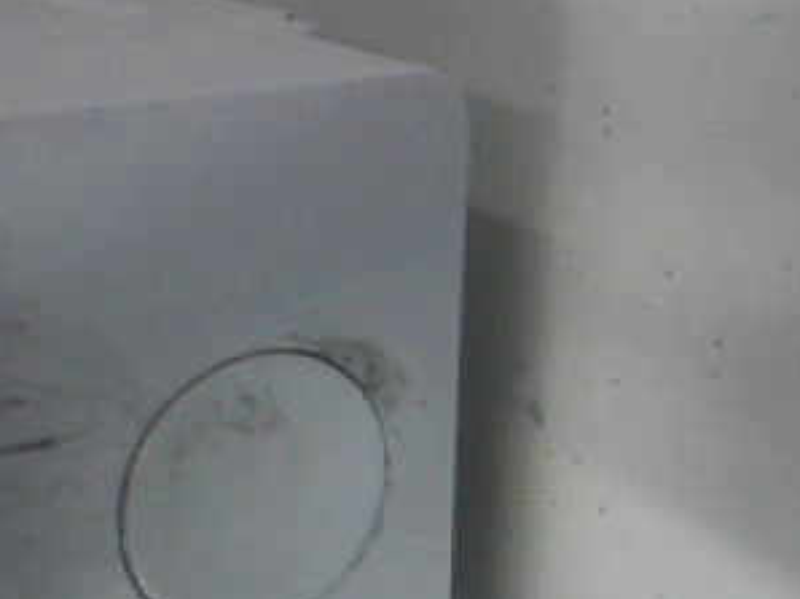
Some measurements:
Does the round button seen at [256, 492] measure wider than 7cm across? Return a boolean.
False
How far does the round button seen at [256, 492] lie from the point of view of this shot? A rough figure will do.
Approximately 16cm
